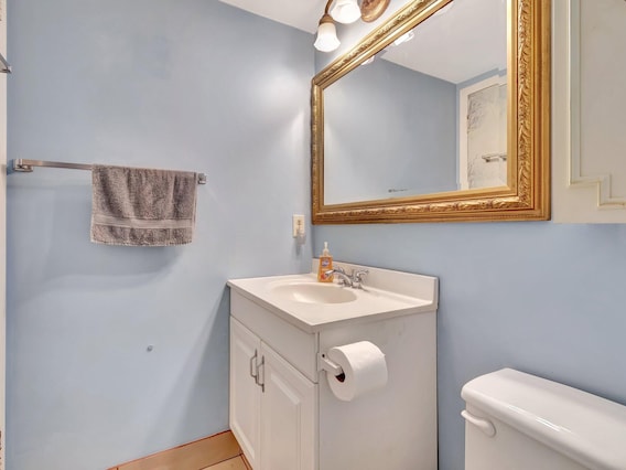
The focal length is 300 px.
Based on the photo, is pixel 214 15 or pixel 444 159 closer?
pixel 444 159

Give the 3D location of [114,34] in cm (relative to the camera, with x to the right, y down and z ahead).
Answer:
(-87, -87, 131)

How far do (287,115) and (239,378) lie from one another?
1.40 meters

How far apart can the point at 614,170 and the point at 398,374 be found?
79cm

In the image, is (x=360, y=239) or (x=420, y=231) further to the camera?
(x=360, y=239)

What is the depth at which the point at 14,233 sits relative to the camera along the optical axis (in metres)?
1.14

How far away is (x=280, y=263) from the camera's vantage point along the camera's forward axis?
171 cm

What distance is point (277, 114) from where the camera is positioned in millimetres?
1682

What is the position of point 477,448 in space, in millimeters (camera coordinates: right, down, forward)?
(400, 519, 749)

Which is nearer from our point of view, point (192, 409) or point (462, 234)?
point (462, 234)

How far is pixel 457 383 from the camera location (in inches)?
42.0

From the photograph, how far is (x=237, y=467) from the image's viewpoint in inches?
55.7

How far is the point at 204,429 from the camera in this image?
1.51 meters

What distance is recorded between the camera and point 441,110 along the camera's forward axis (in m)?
1.15

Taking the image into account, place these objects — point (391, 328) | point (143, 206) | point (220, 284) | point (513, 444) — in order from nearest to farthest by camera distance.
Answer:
point (513, 444)
point (391, 328)
point (143, 206)
point (220, 284)

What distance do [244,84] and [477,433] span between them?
1.70 meters

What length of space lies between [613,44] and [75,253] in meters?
1.74

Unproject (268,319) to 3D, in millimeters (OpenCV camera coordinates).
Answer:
(-173, 324, 1164)

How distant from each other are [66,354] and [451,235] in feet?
5.22

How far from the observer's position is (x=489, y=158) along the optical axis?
986mm

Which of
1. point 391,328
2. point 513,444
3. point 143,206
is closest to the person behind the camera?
point 513,444

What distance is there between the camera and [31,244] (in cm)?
117

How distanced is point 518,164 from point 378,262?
0.67 m
